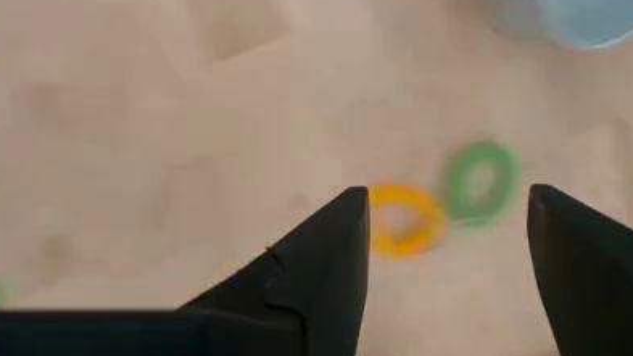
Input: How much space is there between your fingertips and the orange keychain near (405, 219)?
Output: Measured at the fingertips, my distance to the orange keychain near (405, 219) is 21.6 cm.
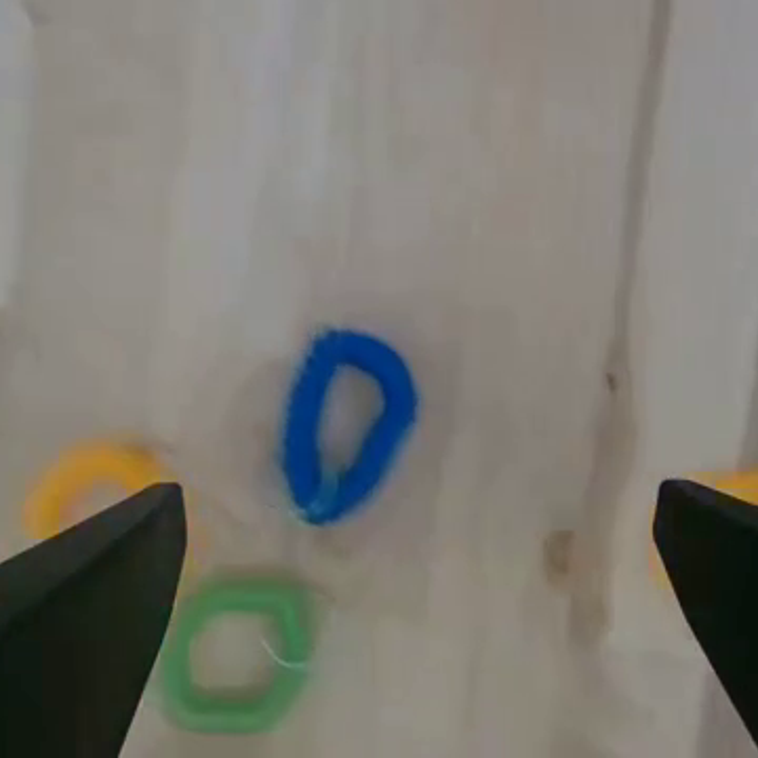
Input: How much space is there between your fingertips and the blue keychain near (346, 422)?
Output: Measured at the fingertips, my distance to the blue keychain near (346, 422) is 10.2 cm.
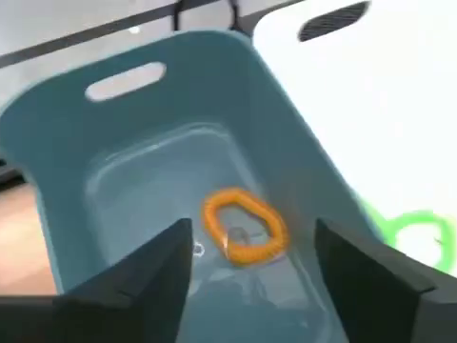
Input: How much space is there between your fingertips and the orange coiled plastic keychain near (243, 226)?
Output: Measured at the fingertips, my distance to the orange coiled plastic keychain near (243, 226) is 9.4 cm.
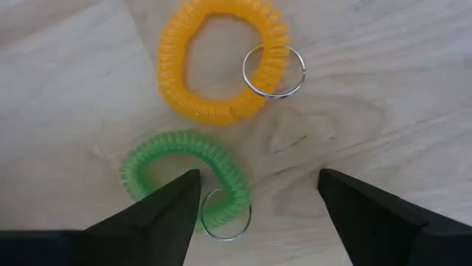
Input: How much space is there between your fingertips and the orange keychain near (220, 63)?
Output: Measured at the fingertips, my distance to the orange keychain near (220, 63) is 5.3 cm.
